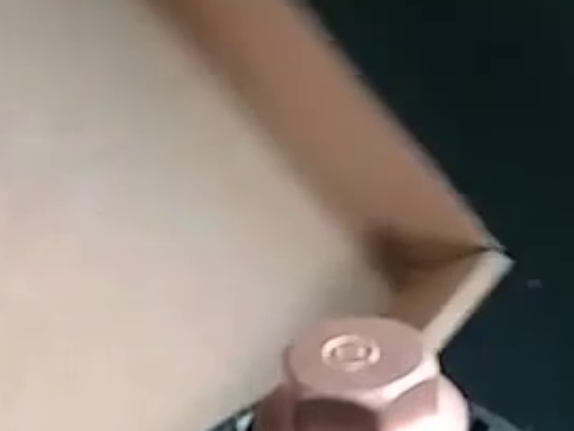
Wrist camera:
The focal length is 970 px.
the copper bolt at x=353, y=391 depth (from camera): 0.10m.
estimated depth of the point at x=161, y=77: 0.26m.
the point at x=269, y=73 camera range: 0.27m.
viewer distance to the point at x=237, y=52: 0.27m.
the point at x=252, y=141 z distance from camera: 0.27m.
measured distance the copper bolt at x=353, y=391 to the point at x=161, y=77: 0.18m.
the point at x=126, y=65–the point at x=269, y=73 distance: 0.04m.
